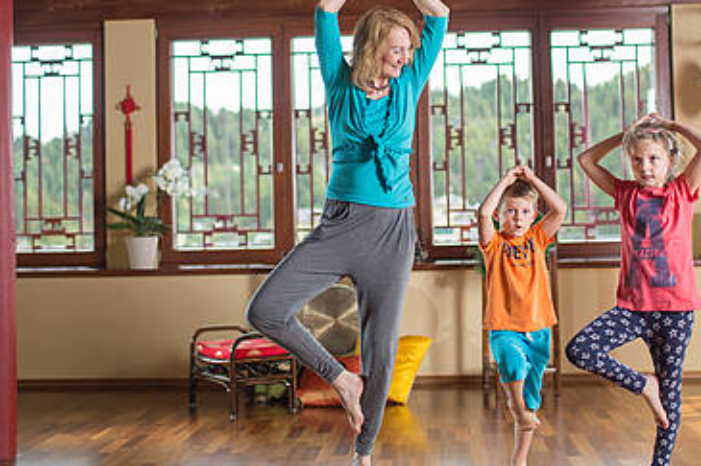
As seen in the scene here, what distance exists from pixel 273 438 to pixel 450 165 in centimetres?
239

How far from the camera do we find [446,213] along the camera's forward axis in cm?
618

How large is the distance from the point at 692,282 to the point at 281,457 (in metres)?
1.91

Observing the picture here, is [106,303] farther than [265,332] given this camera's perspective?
Yes

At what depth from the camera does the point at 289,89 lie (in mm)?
6271

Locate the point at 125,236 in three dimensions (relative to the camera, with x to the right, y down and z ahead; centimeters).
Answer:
(-147, 2, 625)

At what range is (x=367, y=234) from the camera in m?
3.15

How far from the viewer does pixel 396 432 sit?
4.63m

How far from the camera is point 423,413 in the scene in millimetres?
5093

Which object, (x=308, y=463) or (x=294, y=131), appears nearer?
(x=308, y=463)

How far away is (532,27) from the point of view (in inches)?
243

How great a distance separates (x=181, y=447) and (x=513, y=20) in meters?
3.51

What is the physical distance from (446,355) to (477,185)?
3.74 ft

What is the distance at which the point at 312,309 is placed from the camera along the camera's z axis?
553 cm

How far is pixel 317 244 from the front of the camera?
314 centimetres

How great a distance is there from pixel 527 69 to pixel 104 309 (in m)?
3.16

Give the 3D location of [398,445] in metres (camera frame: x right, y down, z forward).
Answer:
(0.22, 0.96, 4.33)

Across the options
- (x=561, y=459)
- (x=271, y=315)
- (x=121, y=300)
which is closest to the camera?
(x=271, y=315)

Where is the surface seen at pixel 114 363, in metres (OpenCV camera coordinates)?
(-1.50, 0.83, 6.14)

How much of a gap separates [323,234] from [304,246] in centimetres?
7

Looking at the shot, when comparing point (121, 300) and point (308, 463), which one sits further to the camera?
point (121, 300)

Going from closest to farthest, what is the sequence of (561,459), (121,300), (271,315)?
(271,315) → (561,459) → (121,300)

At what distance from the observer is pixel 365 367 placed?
331 cm
